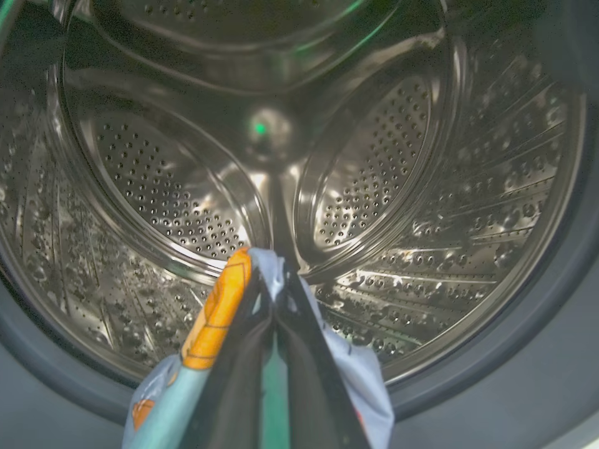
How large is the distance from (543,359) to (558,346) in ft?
0.038

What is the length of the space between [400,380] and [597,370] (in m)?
0.125

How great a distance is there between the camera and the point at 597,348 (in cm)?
14.9

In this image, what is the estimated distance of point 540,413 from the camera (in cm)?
16.5

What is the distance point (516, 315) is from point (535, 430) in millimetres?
65

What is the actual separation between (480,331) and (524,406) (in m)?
0.054

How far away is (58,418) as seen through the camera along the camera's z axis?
0.154m

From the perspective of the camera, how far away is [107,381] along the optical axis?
19.0cm

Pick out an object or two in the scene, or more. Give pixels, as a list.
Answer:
- blue cloth [348,368]

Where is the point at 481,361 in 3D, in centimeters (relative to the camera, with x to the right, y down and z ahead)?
(11.9, 9.0, 21.0)

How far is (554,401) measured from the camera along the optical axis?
16.1cm

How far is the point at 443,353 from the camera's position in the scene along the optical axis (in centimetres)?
23.4

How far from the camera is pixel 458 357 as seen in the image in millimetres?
223

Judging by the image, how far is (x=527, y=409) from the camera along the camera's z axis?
17.1 cm

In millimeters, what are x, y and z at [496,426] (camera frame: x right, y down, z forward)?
(112, 114, 179)
